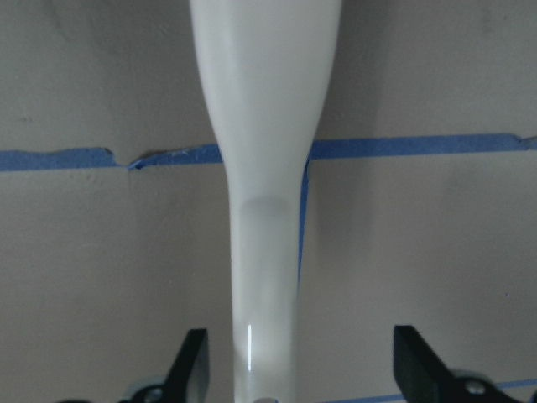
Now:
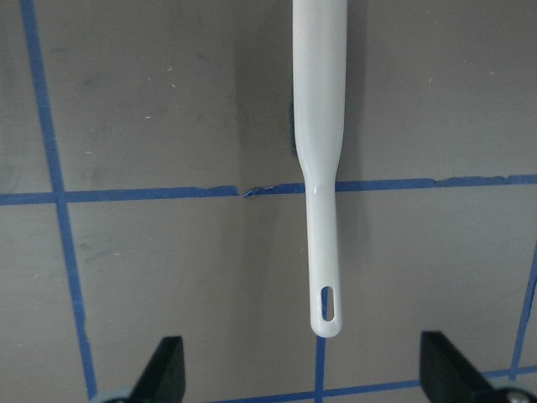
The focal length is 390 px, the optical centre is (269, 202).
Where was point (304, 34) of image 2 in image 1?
out of view
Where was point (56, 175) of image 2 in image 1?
out of view
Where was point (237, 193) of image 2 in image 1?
[114, 162]
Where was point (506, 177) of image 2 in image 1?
out of view
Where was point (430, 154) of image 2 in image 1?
[526, 86]
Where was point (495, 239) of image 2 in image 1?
out of view
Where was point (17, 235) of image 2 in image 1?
out of view
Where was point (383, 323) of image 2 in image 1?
[381, 338]
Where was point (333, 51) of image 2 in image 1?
out of view
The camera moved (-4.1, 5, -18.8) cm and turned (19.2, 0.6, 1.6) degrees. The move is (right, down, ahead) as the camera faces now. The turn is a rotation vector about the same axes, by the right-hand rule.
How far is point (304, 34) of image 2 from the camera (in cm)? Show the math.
Same point in image 1: out of view, so can't triangulate
Estimated depth ~ 27.2 cm
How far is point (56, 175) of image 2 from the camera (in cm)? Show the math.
Same point in image 1: out of view, so can't triangulate
Estimated depth ~ 33.2 cm
